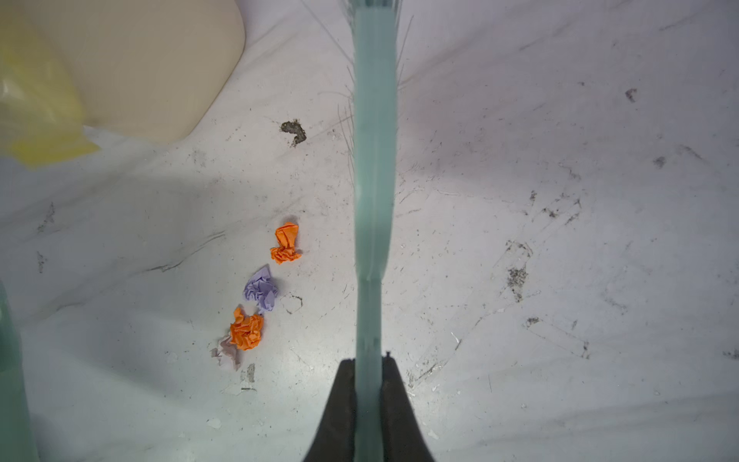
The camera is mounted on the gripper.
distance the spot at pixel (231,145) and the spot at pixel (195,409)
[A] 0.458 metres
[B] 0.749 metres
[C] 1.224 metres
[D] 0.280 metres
D
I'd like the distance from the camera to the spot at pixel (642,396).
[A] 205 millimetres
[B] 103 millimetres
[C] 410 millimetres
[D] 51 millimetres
A
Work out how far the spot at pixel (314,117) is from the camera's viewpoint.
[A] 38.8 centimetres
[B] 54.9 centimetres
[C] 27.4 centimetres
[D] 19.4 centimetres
C
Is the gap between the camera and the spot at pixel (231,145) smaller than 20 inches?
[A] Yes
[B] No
A
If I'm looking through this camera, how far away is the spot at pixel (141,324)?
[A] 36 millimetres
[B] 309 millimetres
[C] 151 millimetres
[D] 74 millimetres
B
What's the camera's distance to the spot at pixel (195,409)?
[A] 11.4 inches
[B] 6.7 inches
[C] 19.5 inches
A
